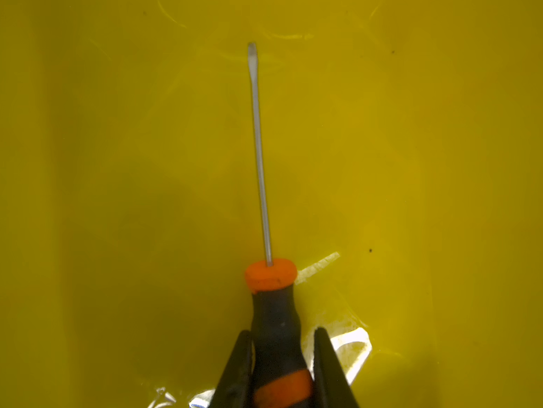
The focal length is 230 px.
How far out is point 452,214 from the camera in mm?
93

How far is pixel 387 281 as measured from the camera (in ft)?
0.36

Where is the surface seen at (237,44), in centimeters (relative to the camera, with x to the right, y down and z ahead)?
(-1.5, -6.5, 10.4)

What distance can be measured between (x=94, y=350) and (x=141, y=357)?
1.8 centimetres

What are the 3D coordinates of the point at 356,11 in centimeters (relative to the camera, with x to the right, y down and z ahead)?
(4.0, -8.4, 10.9)

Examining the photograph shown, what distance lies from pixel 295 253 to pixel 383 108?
0.250ft

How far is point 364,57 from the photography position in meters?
0.11

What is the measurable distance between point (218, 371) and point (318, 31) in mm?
151

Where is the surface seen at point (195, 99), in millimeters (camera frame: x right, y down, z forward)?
(-32, -41, 102)

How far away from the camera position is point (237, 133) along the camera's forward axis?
0.10m

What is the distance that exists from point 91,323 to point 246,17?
135 mm

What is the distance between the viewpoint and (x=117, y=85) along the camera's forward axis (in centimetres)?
9.7

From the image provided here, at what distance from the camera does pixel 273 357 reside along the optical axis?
0.249 feet

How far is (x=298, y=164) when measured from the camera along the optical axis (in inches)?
4.19

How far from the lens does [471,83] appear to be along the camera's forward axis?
8.0cm

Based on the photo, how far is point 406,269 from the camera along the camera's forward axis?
0.11 meters

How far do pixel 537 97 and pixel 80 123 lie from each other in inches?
5.99
